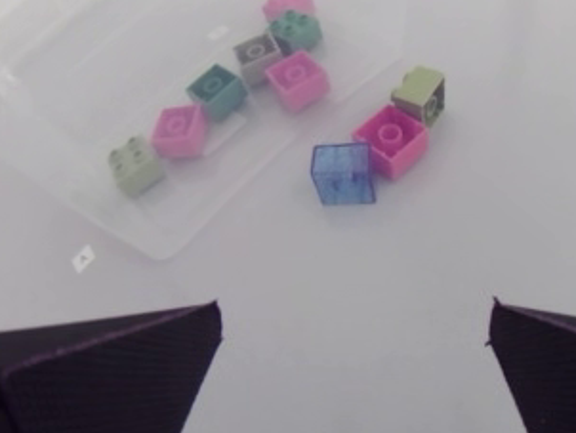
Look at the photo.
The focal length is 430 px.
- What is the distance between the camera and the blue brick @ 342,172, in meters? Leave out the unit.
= 0.226
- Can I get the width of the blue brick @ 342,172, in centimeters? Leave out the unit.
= 3.3
